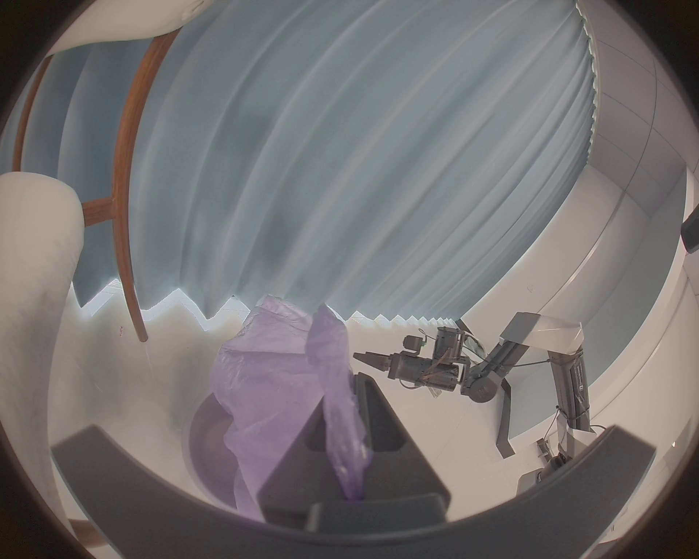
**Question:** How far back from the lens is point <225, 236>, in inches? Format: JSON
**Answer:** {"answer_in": 14}

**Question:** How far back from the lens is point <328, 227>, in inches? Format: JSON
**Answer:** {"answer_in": 23}

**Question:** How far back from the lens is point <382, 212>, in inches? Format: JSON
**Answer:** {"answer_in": 21}

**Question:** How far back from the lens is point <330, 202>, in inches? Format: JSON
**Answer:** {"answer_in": 16}

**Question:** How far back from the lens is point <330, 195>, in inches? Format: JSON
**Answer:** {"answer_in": 16}

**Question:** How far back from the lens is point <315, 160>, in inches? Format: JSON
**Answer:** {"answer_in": 15}

